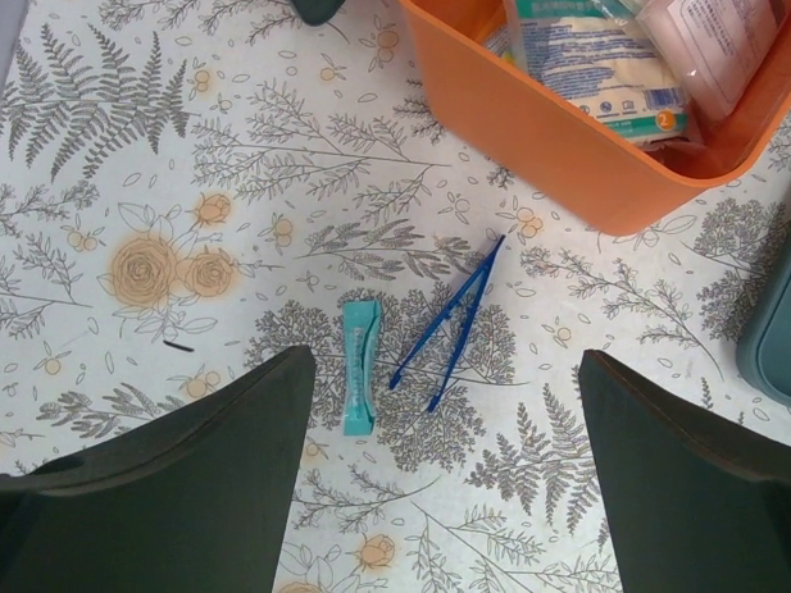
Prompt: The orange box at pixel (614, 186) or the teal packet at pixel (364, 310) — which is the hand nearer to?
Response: The orange box

